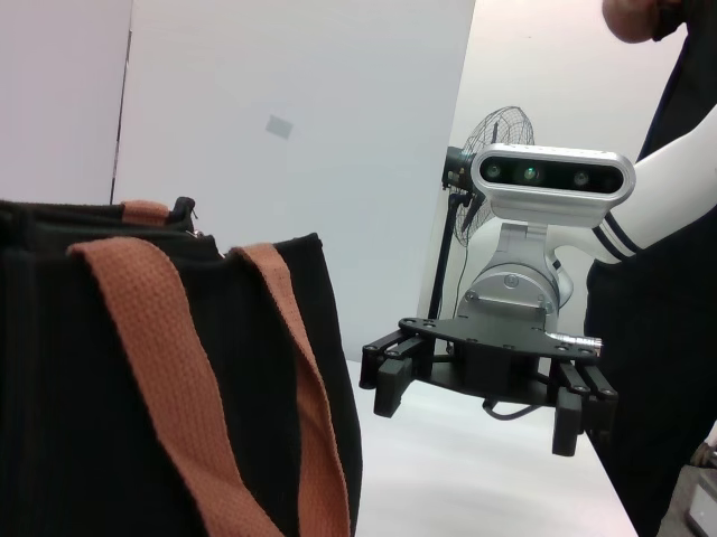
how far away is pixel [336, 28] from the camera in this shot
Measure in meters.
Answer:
It's 0.808 meters away.
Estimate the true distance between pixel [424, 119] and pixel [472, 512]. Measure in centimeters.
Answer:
46.0 centimeters or so.
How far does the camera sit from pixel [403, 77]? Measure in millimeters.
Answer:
About 806 millimeters.
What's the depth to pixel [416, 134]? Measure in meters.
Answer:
Maybe 0.815 meters.
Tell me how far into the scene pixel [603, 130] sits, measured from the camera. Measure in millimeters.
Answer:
About 2601 millimeters from the camera.
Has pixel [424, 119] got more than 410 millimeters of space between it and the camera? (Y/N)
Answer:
Y
